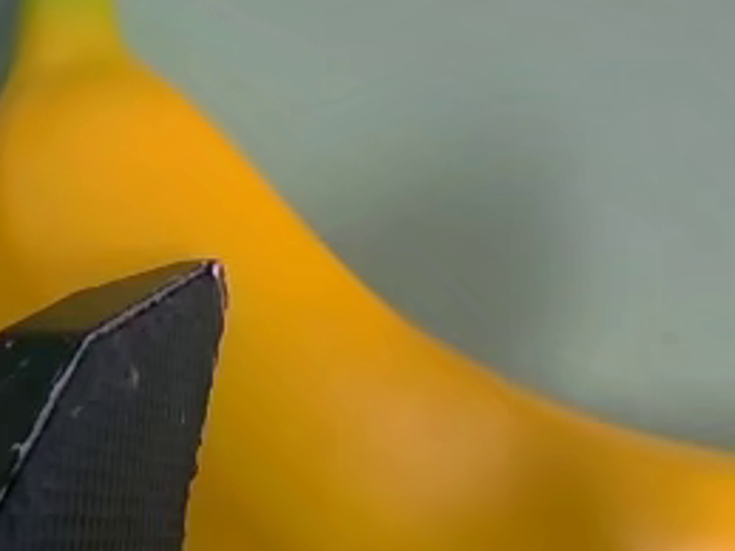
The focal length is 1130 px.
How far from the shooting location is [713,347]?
0.163 metres

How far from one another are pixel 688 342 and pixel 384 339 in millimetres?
62

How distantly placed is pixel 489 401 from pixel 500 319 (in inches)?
1.48

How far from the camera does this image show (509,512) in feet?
0.369

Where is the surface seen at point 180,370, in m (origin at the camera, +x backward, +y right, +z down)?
(-0.095, -0.015, 0.008)

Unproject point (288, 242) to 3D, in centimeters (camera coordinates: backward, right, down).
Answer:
(-12.2, -0.8, -0.4)

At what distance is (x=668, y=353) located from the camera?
161 millimetres

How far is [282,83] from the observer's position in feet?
0.519

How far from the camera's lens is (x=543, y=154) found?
167 millimetres

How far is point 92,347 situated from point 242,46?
0.090m

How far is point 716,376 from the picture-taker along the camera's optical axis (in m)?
0.162

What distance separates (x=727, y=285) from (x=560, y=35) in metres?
0.048

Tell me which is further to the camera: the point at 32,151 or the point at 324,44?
the point at 324,44

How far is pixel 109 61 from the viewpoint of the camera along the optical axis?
0.133 metres

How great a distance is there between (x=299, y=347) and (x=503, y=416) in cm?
2.3

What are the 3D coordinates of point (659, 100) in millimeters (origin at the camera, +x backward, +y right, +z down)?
(-176, 48, -28)

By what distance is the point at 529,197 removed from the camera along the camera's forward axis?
16.4cm

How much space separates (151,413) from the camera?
87 mm

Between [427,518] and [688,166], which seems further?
[688,166]
